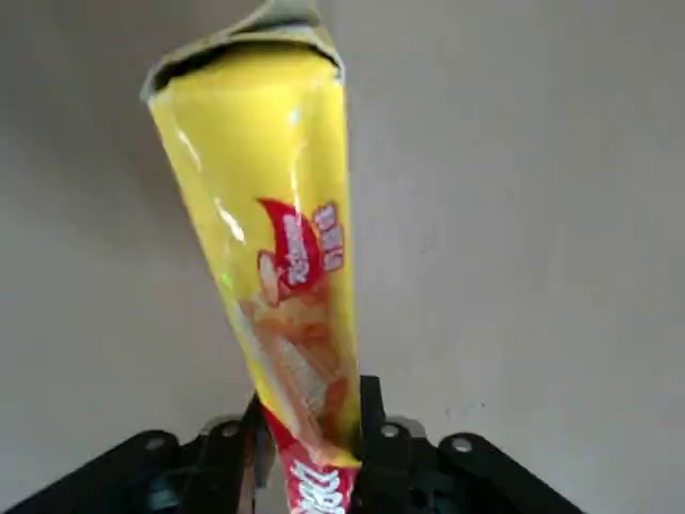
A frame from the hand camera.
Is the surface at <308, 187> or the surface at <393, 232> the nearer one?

surface at <308, 187>

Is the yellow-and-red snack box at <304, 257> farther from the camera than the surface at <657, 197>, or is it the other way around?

surface at <657, 197>

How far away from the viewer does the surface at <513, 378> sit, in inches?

11.1

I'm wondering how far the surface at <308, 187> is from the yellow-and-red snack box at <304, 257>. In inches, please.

0.6

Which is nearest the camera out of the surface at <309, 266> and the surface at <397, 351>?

surface at <309, 266>

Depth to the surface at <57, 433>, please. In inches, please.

9.2

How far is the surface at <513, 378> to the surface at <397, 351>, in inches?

3.7

